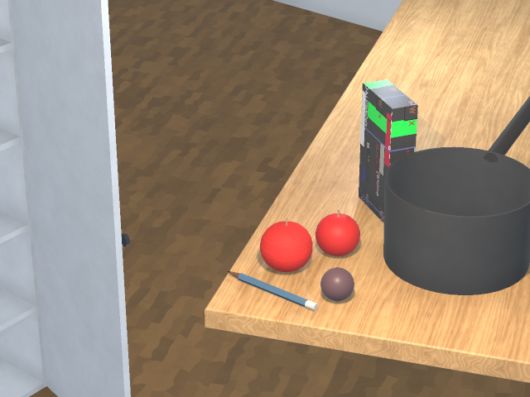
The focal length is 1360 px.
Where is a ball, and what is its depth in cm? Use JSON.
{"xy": [337, 284], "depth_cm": 169.7}
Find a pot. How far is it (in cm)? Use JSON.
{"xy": [460, 240], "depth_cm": 169.6}
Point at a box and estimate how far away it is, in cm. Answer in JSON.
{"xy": [383, 138], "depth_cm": 185.1}
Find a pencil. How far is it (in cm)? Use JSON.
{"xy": [275, 290], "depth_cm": 173.1}
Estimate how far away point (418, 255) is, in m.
1.731
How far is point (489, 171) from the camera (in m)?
1.853
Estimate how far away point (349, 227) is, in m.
1.795
